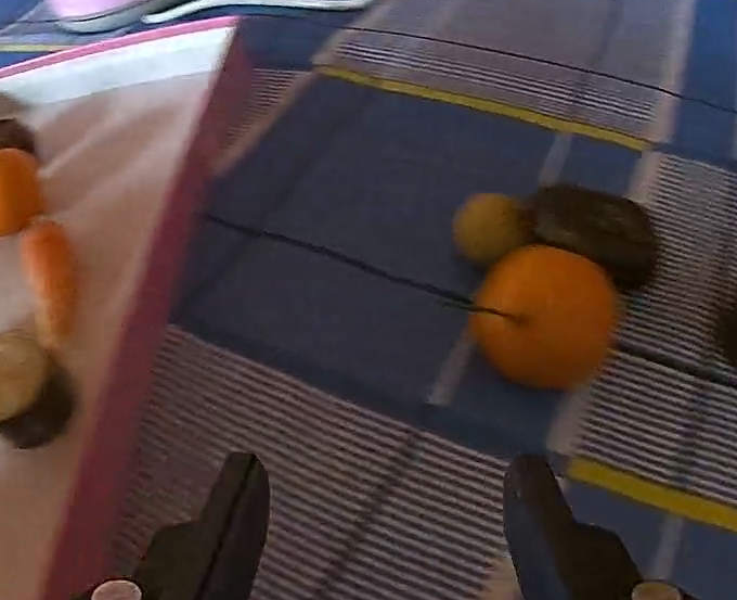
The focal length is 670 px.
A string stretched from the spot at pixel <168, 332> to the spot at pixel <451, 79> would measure 17.9 centimeters.
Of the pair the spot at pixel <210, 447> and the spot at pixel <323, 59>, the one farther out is the spot at pixel <323, 59>.
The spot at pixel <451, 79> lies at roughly 30.4 centimeters from the camera.
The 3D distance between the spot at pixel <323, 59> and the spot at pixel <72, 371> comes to 20.3 centimeters.
